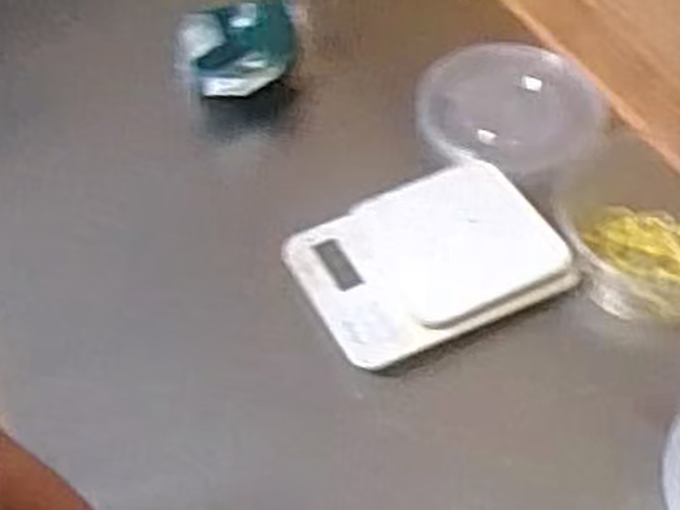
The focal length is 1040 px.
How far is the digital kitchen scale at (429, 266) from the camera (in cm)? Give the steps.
Edges: (314, 310), (541, 214)
True size ~ 19.4 cm
Size in pixels = sqrt((541 - 314)**2 + (310 - 214)**2) = 246 px
Distance = focal length * true size / size in pixels = 1040 * 19.4 / 246 = 82.0 cm
